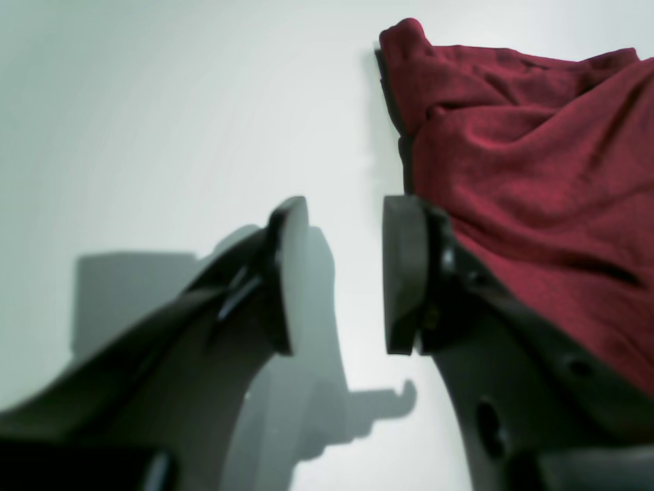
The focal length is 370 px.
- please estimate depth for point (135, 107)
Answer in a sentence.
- Seen from the camera, point (135, 107) lies at a depth of 17.2 centimetres.
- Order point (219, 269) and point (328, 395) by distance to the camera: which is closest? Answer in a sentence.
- Comparing point (219, 269) and point (328, 395), the smaller distance from the camera belongs to point (219, 269).
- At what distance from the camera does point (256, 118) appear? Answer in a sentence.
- The distance between the lens and point (256, 118) is 18.1 centimetres.
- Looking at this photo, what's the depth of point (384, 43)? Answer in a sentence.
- Looking through the camera, point (384, 43) is about 19.1 centimetres away.
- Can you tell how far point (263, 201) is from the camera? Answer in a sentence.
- In this image, the depth of point (263, 201) is roughly 16.9 centimetres.
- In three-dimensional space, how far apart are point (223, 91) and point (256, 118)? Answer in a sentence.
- The direct distance between point (223, 91) and point (256, 118) works out to 2.0 centimetres.
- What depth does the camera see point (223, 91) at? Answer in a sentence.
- From the lens, point (223, 91) is about 18.2 centimetres away.
